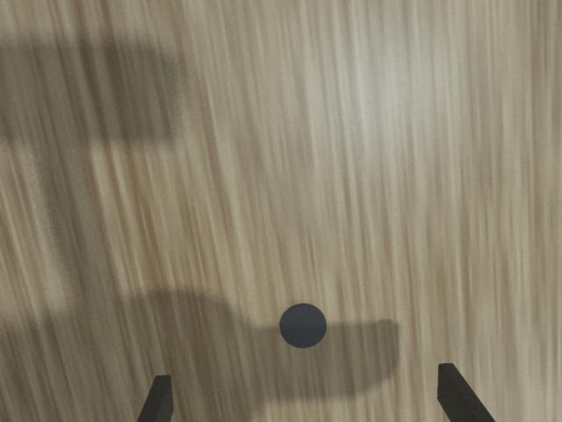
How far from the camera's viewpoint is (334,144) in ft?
0.623

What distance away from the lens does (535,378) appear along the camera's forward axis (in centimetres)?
21.5

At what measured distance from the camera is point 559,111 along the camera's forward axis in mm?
189

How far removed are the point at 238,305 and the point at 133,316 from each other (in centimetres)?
4.4

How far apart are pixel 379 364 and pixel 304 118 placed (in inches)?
4.31

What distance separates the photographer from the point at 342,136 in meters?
0.189

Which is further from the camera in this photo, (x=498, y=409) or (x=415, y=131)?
(x=498, y=409)

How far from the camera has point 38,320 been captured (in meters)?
0.203

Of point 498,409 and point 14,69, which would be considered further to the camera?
point 498,409

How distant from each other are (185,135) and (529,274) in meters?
0.151

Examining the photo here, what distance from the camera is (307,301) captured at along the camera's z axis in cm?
20.4

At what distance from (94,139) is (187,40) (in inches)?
2.02

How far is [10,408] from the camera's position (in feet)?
0.695

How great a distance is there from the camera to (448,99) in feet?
0.614

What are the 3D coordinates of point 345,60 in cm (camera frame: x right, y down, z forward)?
(2.4, -5.6, 18.3)

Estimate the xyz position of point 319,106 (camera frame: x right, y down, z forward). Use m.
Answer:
(0.014, -0.039, 0.186)

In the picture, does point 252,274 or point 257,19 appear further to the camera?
point 252,274

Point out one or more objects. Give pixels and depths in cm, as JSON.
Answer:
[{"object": "coin", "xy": [303, 325], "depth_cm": 20.4}]
